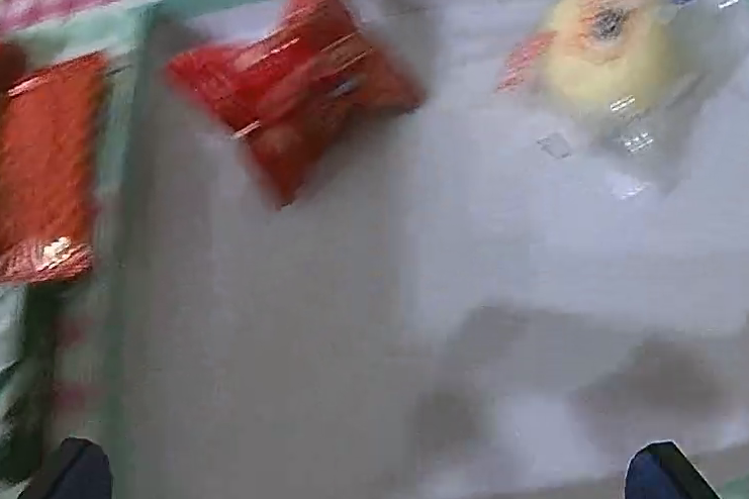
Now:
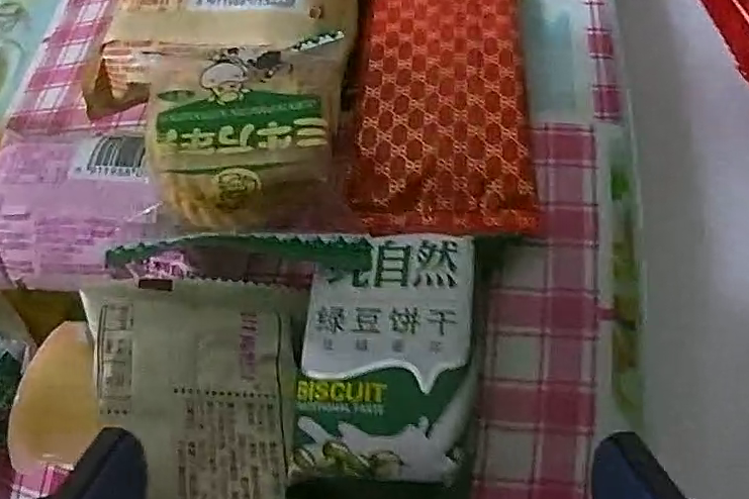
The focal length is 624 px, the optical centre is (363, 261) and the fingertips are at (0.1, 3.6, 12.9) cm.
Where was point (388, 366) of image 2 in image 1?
out of view
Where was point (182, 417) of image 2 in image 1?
out of view
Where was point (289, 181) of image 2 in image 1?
out of view
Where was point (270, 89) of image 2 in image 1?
out of view
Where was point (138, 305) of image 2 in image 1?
out of view
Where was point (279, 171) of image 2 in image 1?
out of view
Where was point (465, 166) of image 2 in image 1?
[37, 235]
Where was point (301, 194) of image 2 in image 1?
out of view
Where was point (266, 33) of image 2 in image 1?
out of view
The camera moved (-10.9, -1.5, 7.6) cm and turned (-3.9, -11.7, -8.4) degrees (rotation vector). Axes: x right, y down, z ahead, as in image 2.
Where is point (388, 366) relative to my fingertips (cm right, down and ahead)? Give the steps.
In image 1: out of view, so can't triangulate
Estimated depth ≈ 14.2 cm
Right of the camera = (x - centre x) × depth / focal length = (388 - 363) × 14.2 / 624 = 0.6 cm
Down from the camera = (y - centre y) × depth / focal length = (366 - 261) × 14.2 / 624 = 2.4 cm
From the fingertips = (right, down, depth) - fingertips = (0.6, 2.4, 14.2) - (0.1, 3.6, 12.9) = (0.5, -1.2, 1.3) cm
Between the fingers? no
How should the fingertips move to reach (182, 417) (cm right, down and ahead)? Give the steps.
In image 1: out of view, so can't triangulate
Estimated depth ≈ 14.0 cm
Right of the camera ≈ -4.3 cm
Down from the camera ≈ 3.7 cm
From the fingertips = (right, down, depth) - fingertips = (-4.3, 3.7, 14.0) - (0.1, 3.6, 12.9) = (-4.4, 0.1, 1.1) cm
Between the fingers? maybe
